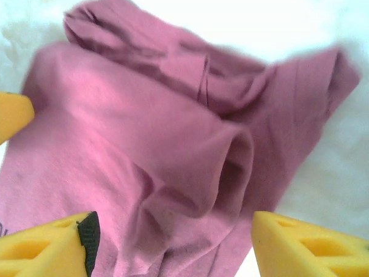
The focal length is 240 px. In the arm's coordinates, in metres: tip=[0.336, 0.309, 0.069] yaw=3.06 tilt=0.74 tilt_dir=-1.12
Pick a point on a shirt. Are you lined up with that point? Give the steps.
Shirt: pixel (131, 130)
Spot straight below the gripper: (187, 218)
Error right in the image: about -0.032 m
Error up in the image: about 0.041 m
Image right, in the arm's axes = (cos(yaw), sin(yaw)) = (cos(3.06), sin(3.06)) = (-0.997, 0.082)
Image up, in the arm's axes = (-sin(yaw), cos(yaw)) = (-0.082, -0.997)
Move = error right * image right + error up * image up = -0.032 * (-0.997, 0.082) + 0.041 * (-0.082, -0.997) = (0.029, -0.044) m
Goal = tip + move = (0.336, 0.309) + (0.029, -0.044) = (0.365, 0.265) m
Length of the move = sqrt(0.029^2 + (-0.044)^2) = 0.053 m
Lined up (within 0.02 m)? 0.053 >= 0.02, so no
